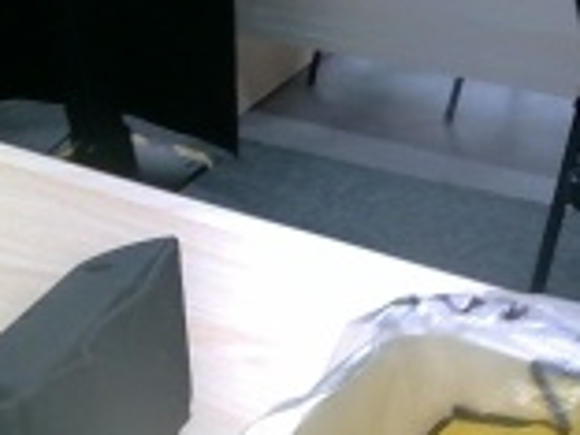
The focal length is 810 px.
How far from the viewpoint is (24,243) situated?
551 mm

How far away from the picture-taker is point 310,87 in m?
2.207

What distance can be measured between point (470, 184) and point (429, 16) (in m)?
0.376

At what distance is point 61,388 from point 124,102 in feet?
4.881

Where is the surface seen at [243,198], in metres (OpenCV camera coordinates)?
(-0.094, -0.041, 1.827)

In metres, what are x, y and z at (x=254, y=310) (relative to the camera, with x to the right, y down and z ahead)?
(-0.018, 0.054, 0.476)

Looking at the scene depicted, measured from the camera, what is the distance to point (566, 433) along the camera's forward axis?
214 mm

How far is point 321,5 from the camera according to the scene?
1805mm

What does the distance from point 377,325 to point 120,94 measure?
133.3cm

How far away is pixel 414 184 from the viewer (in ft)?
5.974

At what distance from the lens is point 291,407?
0.217 metres

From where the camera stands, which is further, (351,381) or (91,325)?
(351,381)

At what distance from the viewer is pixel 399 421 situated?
246 mm

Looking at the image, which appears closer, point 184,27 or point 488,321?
point 488,321

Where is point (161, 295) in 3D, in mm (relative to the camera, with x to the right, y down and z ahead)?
(-14, 9, 92)

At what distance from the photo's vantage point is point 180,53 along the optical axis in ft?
4.965

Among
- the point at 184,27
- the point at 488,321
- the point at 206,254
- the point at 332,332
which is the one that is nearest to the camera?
the point at 488,321

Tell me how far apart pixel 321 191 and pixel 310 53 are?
1.907 feet

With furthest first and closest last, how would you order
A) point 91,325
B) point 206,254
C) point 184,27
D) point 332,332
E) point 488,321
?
1. point 184,27
2. point 206,254
3. point 332,332
4. point 488,321
5. point 91,325

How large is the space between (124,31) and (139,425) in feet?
4.662

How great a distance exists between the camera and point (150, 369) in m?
0.089

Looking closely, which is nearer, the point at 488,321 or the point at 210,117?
the point at 488,321

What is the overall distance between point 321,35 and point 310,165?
0.978ft
